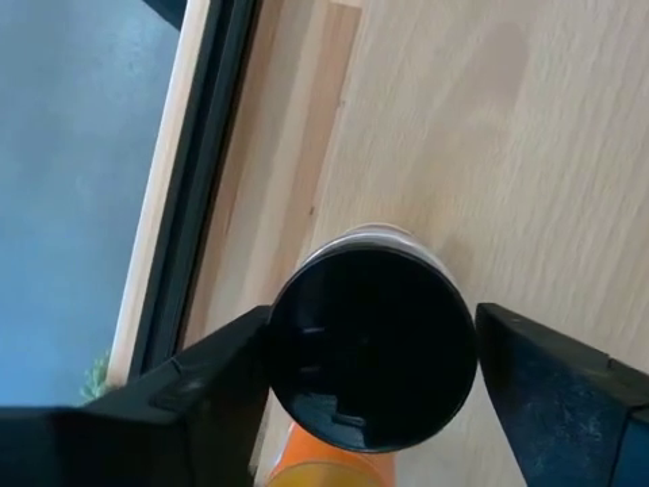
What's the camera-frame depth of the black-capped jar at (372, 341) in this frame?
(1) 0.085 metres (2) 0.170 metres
1
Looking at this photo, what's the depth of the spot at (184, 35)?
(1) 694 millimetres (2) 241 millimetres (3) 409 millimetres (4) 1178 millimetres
2
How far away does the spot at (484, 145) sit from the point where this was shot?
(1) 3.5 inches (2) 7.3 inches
2
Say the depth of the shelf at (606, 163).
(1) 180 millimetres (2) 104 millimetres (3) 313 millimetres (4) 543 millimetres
1
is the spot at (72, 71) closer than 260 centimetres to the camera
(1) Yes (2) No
1
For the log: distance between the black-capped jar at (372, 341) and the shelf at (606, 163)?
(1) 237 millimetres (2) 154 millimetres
2
